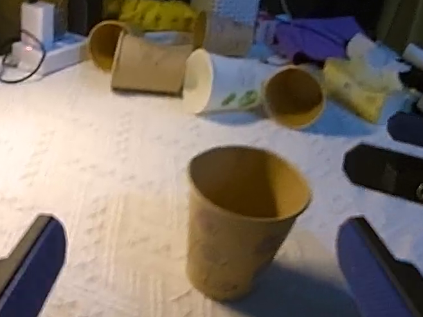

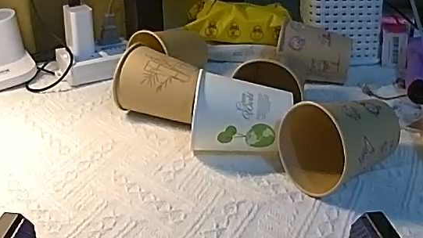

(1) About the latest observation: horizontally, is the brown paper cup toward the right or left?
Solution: right
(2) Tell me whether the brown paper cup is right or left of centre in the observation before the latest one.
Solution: left
